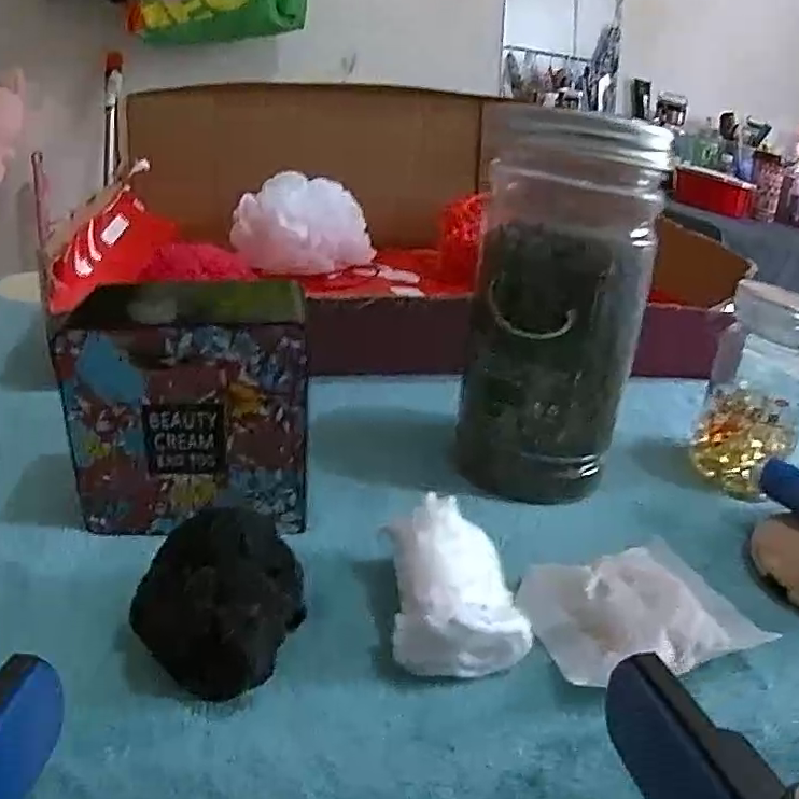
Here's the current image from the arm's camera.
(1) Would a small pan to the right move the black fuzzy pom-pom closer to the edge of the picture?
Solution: yes
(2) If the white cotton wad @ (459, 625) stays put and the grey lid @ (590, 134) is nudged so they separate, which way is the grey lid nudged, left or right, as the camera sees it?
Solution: right
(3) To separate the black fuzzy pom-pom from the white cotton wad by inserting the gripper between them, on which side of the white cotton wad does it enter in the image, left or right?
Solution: left
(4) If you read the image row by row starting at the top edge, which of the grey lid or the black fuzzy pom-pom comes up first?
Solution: the grey lid
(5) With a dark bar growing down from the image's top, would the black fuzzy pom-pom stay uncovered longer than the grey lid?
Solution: yes
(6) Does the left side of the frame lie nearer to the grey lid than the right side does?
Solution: no
